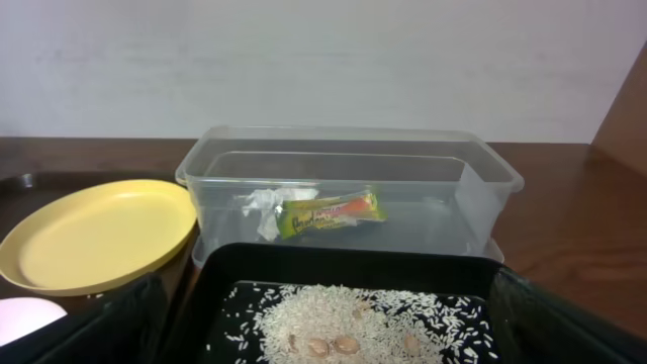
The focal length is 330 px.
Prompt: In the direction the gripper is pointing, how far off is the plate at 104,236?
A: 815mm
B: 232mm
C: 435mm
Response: B

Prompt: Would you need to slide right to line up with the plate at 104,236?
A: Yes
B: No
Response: B

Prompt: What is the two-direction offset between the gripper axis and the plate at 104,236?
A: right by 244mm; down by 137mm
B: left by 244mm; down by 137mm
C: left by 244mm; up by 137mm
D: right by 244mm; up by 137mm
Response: B

